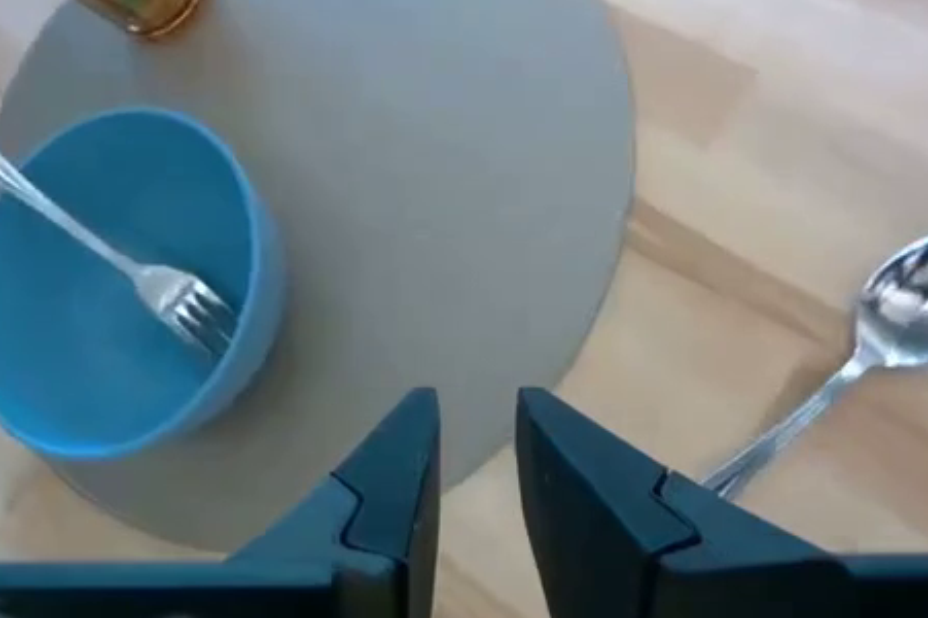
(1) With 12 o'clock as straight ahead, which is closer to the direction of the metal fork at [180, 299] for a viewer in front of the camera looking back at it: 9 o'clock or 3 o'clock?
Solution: 3 o'clock
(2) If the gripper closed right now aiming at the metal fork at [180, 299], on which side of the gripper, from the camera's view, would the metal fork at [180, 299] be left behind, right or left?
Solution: left
